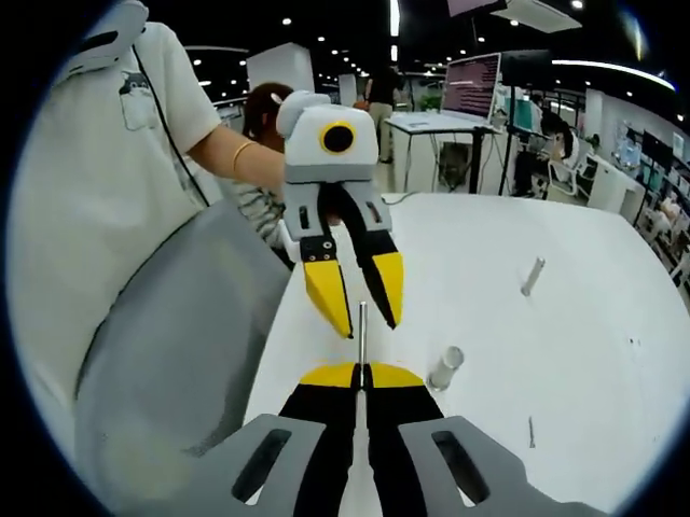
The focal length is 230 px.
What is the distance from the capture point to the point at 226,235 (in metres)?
0.267

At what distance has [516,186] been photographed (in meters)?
1.729

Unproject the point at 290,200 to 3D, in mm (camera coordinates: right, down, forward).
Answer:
(-51, -47, 165)

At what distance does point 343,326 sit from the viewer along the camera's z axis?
120mm

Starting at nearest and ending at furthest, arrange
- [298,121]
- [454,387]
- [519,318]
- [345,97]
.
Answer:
[298,121] < [454,387] < [519,318] < [345,97]

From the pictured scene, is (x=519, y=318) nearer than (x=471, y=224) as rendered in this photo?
Yes

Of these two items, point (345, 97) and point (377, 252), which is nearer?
point (377, 252)

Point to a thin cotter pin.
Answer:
(362,330)

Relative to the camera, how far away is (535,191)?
1.613 m

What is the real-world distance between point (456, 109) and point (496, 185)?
1.430 metres

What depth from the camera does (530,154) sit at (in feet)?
4.829

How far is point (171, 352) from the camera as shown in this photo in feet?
0.547

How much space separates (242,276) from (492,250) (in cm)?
39.8

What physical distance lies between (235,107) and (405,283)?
4859mm

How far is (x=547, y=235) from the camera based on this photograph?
0.367m

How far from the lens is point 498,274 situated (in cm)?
30.6

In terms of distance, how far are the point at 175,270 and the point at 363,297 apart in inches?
9.54

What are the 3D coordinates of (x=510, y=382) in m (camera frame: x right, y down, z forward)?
(0.168, 0.132, 0.182)
